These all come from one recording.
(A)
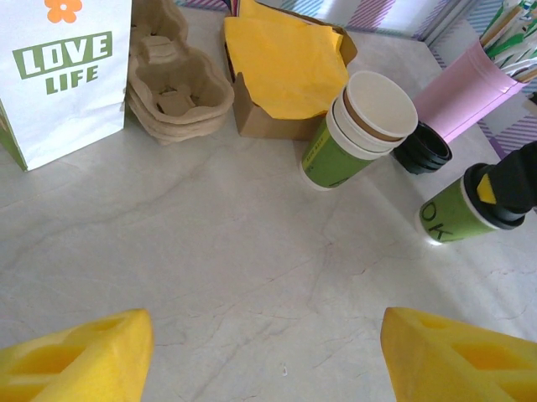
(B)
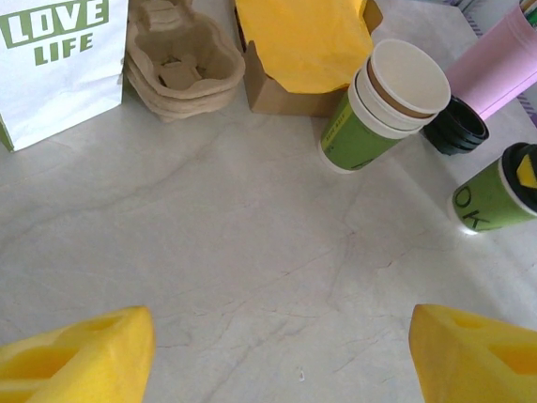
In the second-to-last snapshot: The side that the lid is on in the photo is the right.
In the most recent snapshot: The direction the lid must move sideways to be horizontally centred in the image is left.
